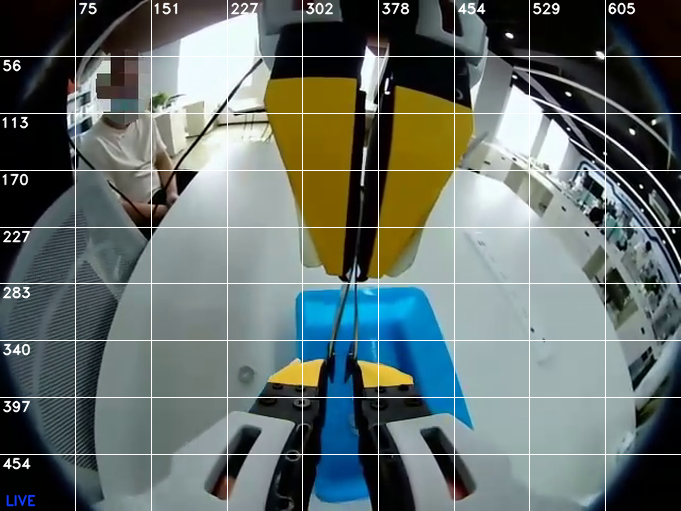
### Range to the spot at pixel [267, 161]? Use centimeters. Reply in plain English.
Estimated at 50.0 centimetres.

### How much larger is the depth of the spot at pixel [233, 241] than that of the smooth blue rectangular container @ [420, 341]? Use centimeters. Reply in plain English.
About 9.2 centimetres further away.

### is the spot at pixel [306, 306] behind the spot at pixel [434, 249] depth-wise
no

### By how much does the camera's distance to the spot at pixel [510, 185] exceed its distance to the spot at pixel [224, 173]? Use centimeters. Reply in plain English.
That's about 176.2 centimetres.

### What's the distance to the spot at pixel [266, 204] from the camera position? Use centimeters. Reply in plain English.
It's roughly 36.2 centimetres from the lens.

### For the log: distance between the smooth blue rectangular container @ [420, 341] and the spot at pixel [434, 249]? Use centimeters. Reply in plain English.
They're about 19.3 centimetres apart.

